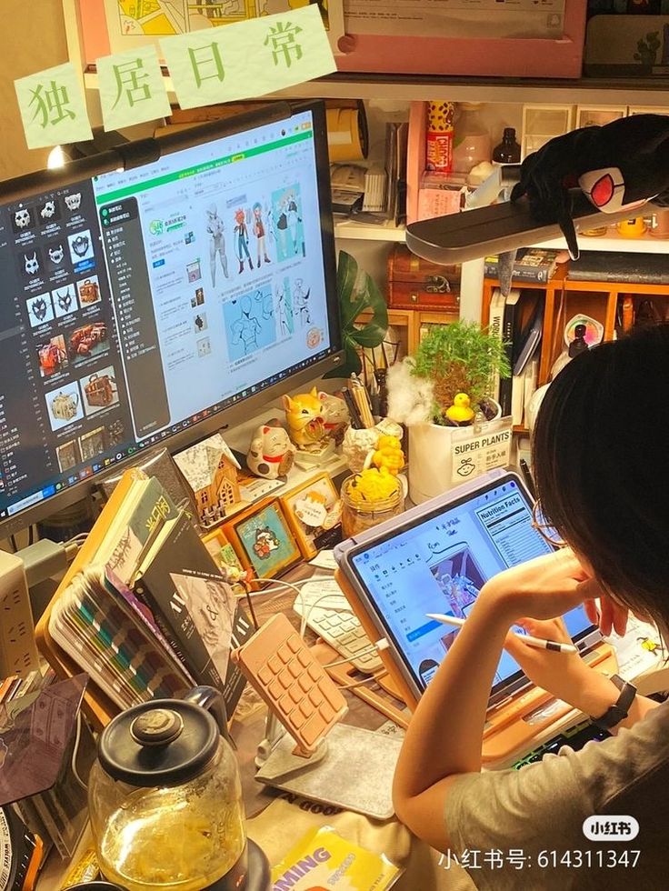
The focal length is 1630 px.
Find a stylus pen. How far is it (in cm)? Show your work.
Pixel: (524, 638)
Edge pixels: (425, 615), (576, 651)
Span in pixels = √((576 − 425)² + (651 − 615)²) = 155 px
Real span ≈ 15.7 cm
Distance from the camera = focal length × real span / span in pixels = 1630 × 15.7 / 155 = 165.1 cm
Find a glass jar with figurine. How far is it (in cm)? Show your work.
Pixel: (374, 488)
Edge pixels: (349, 537), (398, 439)
Span in pixels = √((398 − 349)² + (537 − 439)²) = 110 px
Real span ≈ 12.8 cm
Distance from the camera = focal length × real span / span in pixels = 1630 × 12.8 / 110 = 189.7 cm
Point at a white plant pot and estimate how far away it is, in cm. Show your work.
Pixel: (435, 457)
Edge pixels: (409, 497), (500, 413)
Span in pixels = √((500 − 409)² + (497 − 413)²) = 124 px
Real span ≈ 15.1 cm
Distance from the camera = focal length × real span / span in pixels = 1630 × 15.1 / 124 = 198.5 cm
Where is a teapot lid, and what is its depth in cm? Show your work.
Pixel: (158, 743)
Edge pixels: (97, 755), (217, 731)
Span in pixels = √((217 − 97)² + (755 − 731)²) = 122 px
Real span ≈ 10.3 cm
Distance from the camera = focal length × real span / span in pixels = 1630 × 10.3 / 122 = 137.6 cm
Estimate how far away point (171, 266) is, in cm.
172.0
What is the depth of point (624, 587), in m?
1.396
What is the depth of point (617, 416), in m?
1.378
